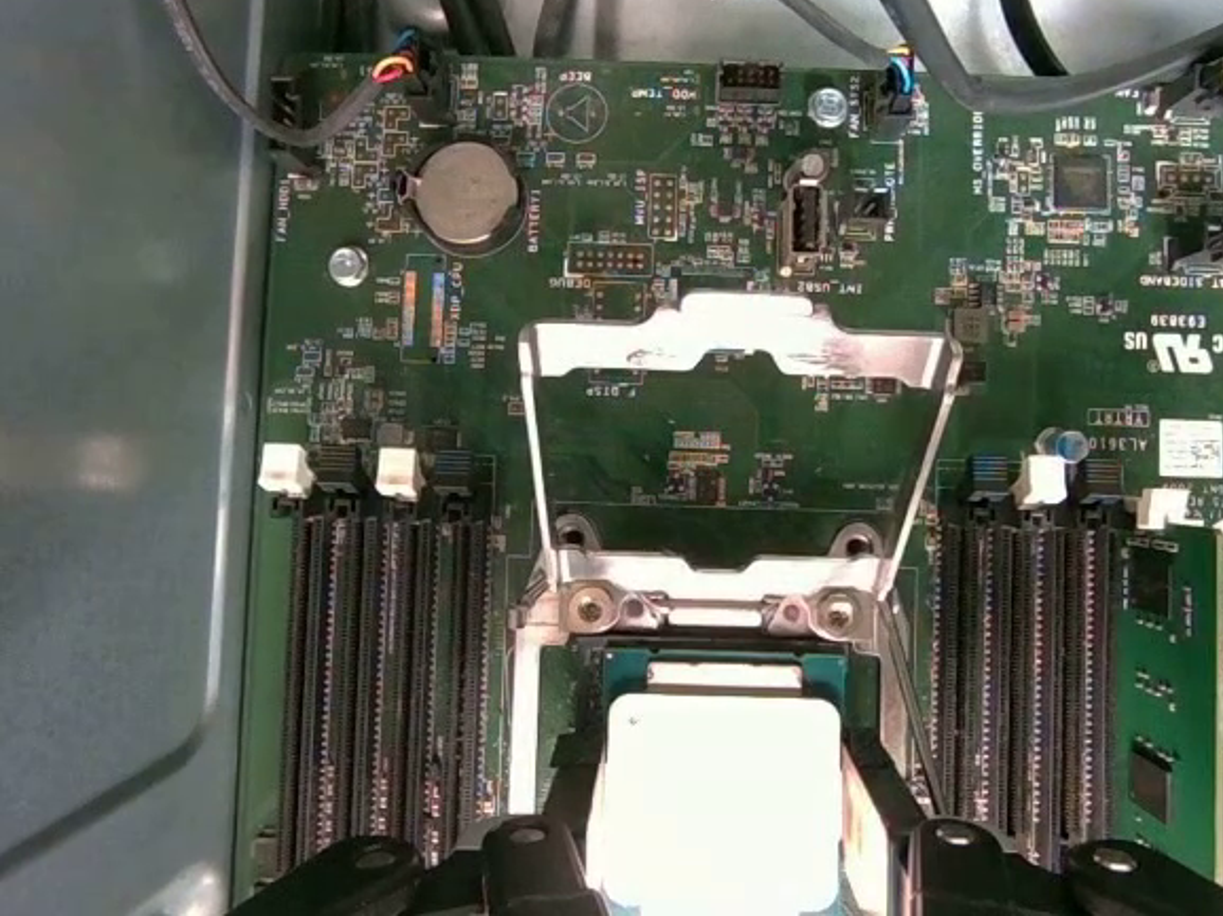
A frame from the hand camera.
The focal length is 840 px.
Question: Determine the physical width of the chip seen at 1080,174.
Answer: about 1.1cm

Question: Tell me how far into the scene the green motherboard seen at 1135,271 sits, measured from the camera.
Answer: about 16.8cm

